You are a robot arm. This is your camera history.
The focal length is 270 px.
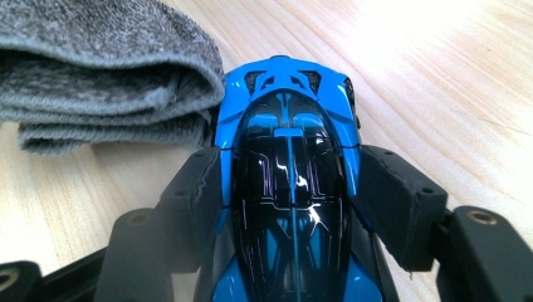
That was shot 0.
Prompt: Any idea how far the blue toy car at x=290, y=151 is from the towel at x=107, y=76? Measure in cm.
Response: 8.2 cm

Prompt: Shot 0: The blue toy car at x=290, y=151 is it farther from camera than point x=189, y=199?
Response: yes

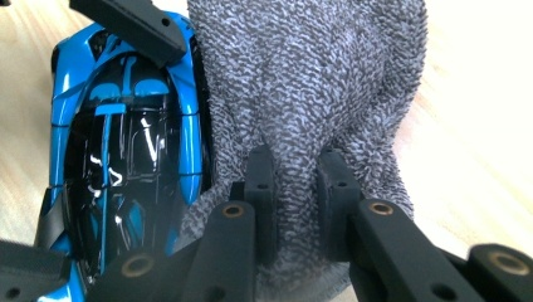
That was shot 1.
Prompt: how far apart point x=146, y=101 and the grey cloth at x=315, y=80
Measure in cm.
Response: 6.7 cm

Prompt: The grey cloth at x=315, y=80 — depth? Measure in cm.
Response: 8.0 cm

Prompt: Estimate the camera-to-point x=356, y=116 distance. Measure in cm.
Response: 8.8 cm

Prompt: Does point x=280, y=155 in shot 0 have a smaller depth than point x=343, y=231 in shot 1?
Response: no

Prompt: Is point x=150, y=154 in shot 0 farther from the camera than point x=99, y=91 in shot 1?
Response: yes

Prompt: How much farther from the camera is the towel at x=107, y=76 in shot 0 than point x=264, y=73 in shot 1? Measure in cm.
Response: 2.7 cm

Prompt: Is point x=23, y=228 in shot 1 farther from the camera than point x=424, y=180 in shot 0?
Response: yes

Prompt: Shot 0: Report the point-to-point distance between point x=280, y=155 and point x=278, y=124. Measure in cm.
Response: 2.0 cm

